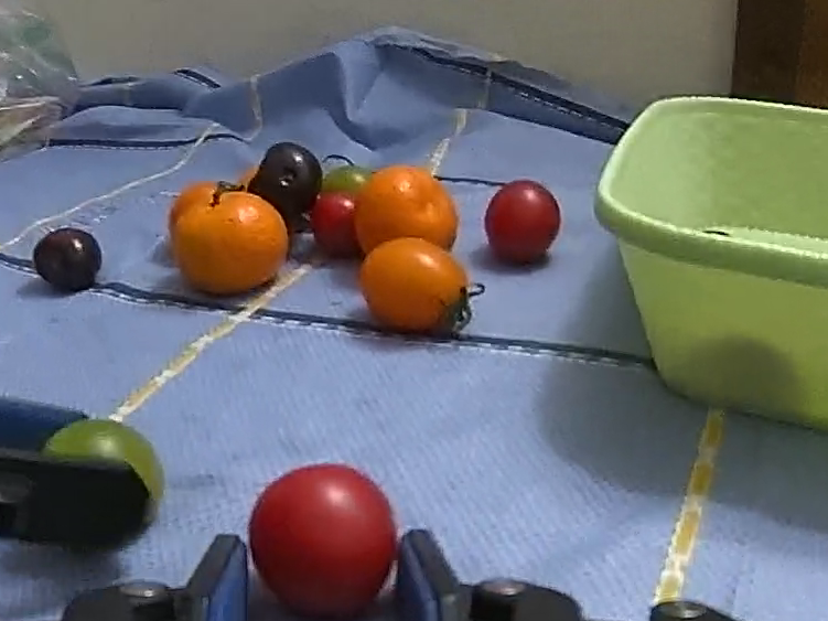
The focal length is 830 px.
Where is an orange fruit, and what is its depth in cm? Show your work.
Position in the image: (400, 201)
Endpoints: (356, 211), (454, 205)
Size in pixels = sqrt((454 - 356)**2 + (211 - 205)**2) = 98 px
Actual size ~ 3.5 cm
Distance = focal length * actual size / size in pixels = 830 * 3.5 / 98 = 29.6 cm
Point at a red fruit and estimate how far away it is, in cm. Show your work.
Position in the image: (321, 525)
Endpoints: (323, 464), (323, 618)
Size in pixels = 618 - 464 = 154 px
Actual size ~ 2.8 cm
Distance = focal length * actual size / size in pixels = 830 * 2.8 / 154 = 15.1 cm
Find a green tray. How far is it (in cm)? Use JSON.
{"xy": [750, 206], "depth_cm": 29.6}
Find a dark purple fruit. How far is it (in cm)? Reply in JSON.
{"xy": [70, 260], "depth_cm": 30.7}
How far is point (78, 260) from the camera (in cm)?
30.8
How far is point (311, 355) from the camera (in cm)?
25.0
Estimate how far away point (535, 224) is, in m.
0.283
